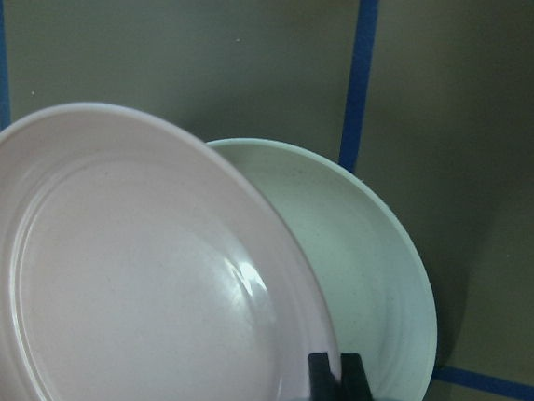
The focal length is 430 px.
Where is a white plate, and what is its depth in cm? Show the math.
Position in the image: (361, 252)
Endpoints: (277, 142), (429, 379)
Span in pixels = sqrt((429 - 277)^2 + (379 - 142)^2) = 282 px
True span ≈ 14.0 cm
Depth = focal length * true span / span in pixels = 430 * 14.0 / 282 = 21.3 cm
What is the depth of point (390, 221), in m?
0.205
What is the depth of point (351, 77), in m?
0.226
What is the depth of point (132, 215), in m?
0.202
